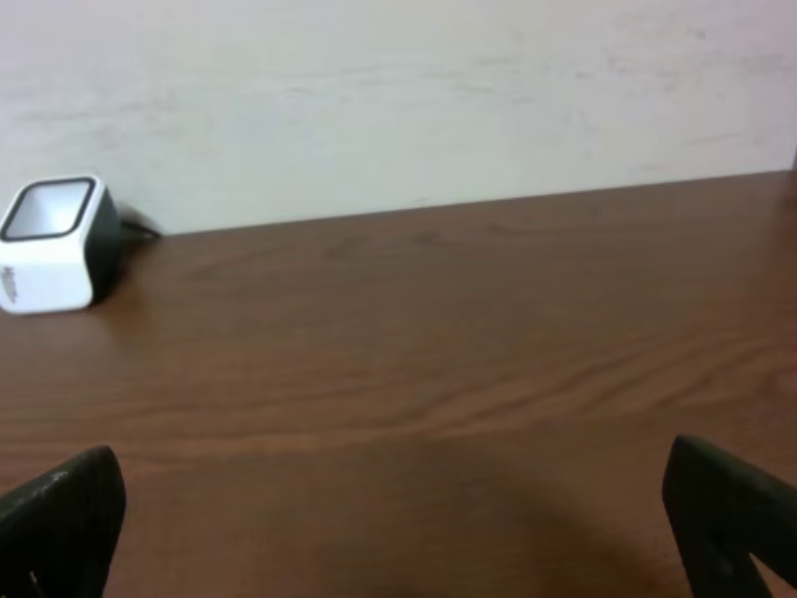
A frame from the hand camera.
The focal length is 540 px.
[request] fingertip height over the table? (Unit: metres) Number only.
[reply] 0.162
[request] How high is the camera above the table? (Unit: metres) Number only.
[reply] 0.241
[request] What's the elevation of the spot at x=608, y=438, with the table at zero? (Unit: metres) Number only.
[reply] 0.000
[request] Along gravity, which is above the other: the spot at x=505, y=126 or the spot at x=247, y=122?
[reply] spot at x=247, y=122
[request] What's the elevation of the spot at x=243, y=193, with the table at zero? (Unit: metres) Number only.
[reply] 0.039
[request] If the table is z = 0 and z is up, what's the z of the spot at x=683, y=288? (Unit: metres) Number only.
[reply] 0.000
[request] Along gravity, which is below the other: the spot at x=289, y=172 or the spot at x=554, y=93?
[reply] spot at x=289, y=172
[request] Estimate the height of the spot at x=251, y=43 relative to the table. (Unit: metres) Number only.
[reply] 0.186
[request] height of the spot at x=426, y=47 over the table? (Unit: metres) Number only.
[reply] 0.167
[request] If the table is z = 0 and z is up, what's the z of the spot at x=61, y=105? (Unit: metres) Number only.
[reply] 0.148
